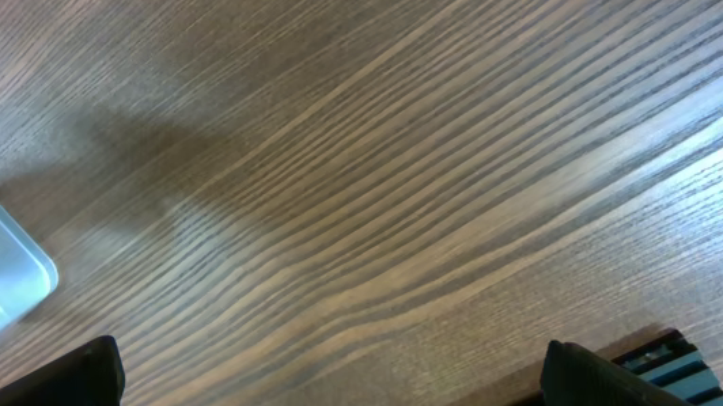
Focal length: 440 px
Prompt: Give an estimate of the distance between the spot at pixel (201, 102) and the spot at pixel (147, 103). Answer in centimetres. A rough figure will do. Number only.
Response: 3

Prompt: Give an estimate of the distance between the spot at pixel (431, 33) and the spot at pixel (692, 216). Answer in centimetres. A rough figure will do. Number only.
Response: 17

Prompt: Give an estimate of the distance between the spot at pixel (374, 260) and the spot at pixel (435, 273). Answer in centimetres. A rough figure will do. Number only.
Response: 4

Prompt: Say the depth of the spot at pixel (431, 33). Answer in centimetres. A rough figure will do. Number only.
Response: 23

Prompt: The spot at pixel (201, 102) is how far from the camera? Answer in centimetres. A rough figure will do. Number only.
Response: 25

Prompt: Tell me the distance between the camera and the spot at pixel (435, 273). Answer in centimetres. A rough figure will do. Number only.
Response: 27

